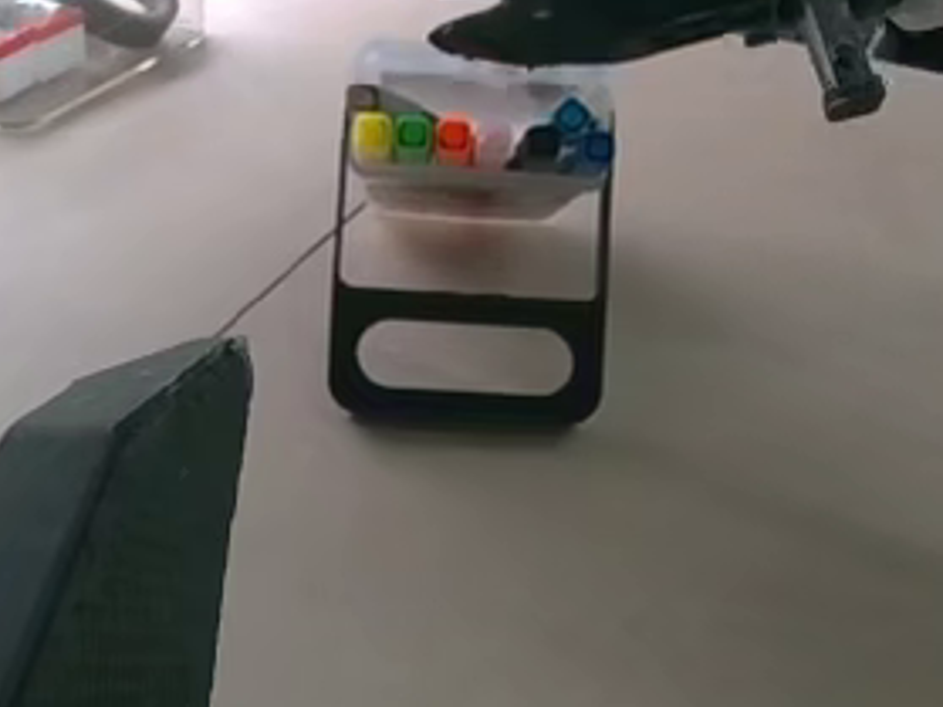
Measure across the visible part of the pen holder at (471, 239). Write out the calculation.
Physical span ≈ 9.8 cm
Edge pixels: (462, 426), (481, 64)
Span in pixels = √((481 − 462)² + (426 − 64)²) = 362 px
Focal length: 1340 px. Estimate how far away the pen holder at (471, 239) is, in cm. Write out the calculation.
Depth = focal length × physical span ÷ span in pixels = 1340 × 9.8 ÷ 362 = 36.3 cm
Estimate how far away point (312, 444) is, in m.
0.359
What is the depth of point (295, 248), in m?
0.445
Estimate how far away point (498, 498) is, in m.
0.348
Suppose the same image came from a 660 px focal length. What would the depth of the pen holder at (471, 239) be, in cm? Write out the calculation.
Depth = focal length × physical span ÷ span in pixels = 660 × 9.8 ÷ 362 = 17.9 cm
